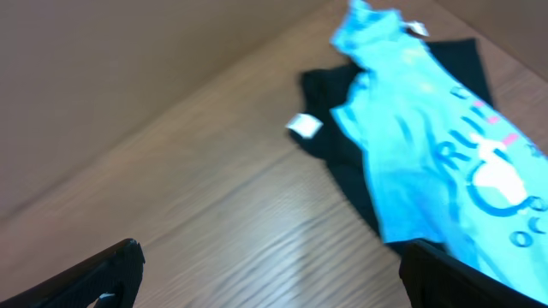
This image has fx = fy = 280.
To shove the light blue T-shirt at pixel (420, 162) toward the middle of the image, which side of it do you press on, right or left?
right

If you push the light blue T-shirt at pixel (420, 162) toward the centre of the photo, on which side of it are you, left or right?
right

